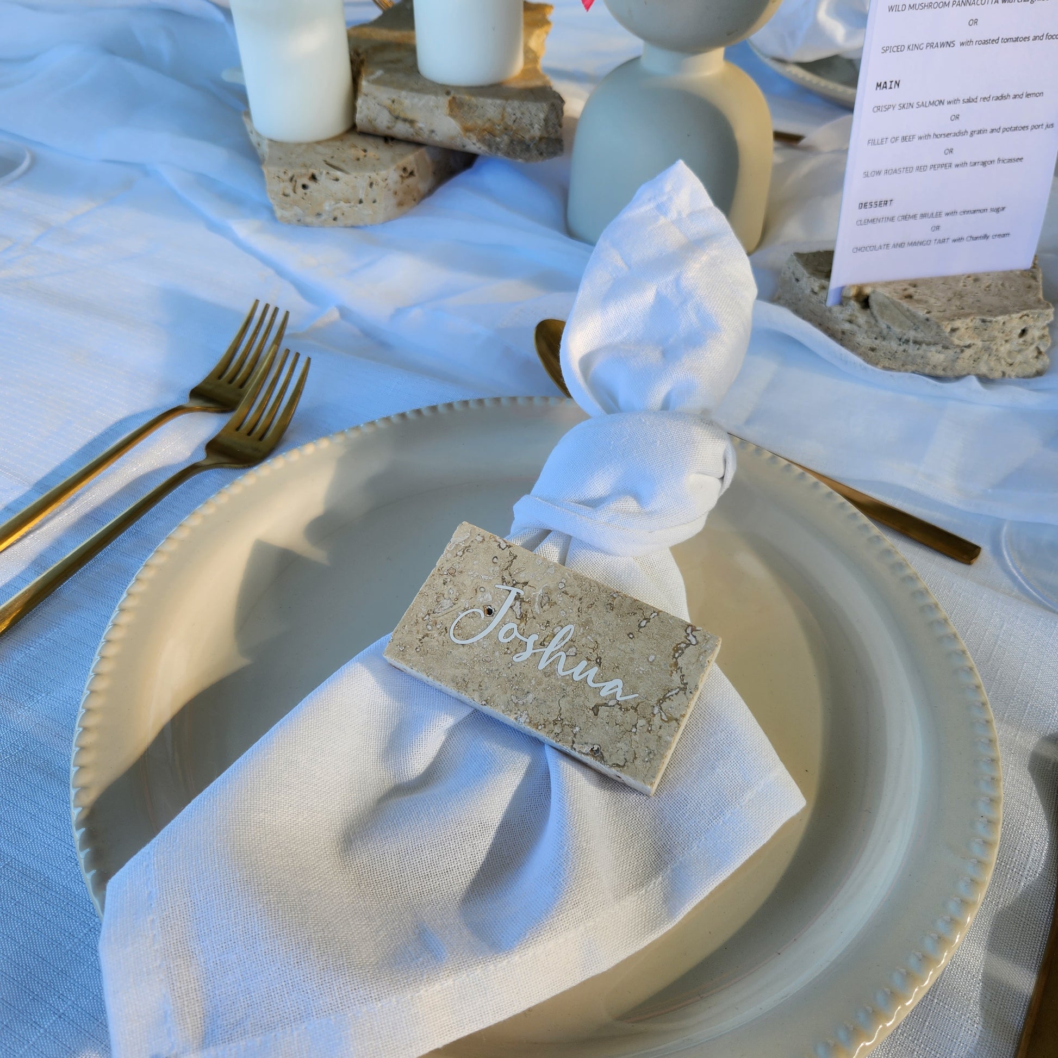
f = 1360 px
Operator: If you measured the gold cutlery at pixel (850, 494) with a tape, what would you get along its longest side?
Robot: about 20.3 centimetres
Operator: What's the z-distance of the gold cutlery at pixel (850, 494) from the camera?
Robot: about 56.4 centimetres
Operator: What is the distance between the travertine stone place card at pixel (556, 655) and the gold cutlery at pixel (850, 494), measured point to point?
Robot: about 18.7 centimetres
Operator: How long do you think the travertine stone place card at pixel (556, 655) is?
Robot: about 9.4 centimetres
